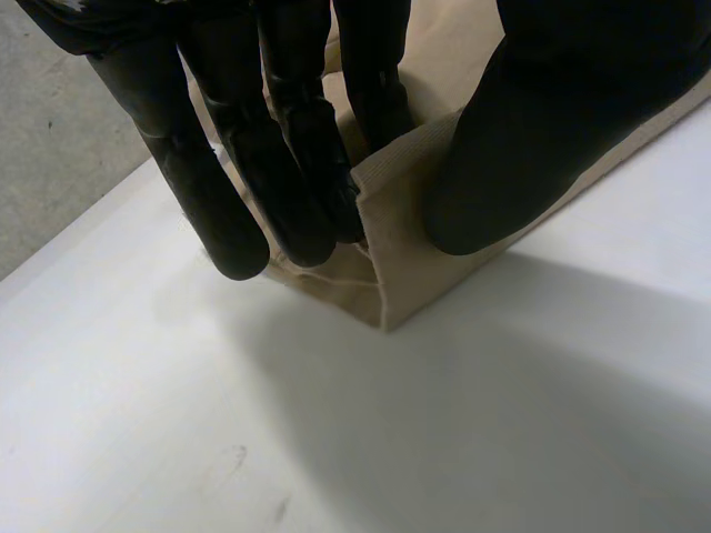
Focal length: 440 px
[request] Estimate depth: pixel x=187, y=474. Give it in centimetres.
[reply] Approximately 13.2 centimetres
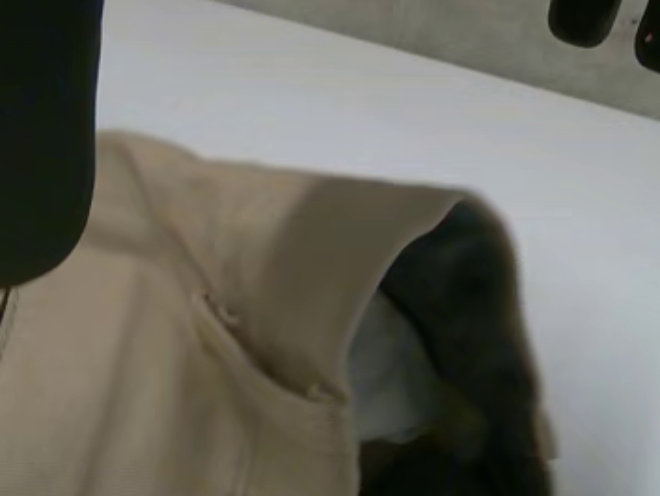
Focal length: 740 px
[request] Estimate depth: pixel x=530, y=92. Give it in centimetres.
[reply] Approximately 64.0 centimetres
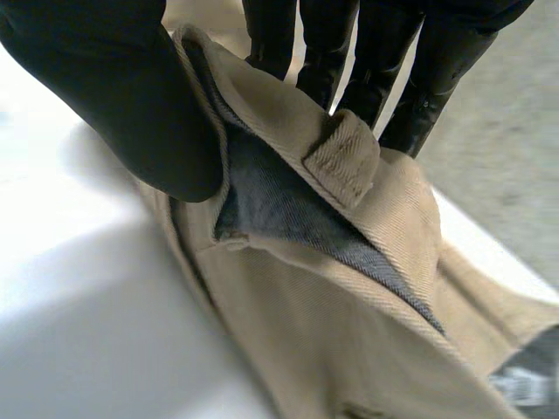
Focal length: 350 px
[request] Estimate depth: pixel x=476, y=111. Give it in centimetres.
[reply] Approximately 62.3 centimetres
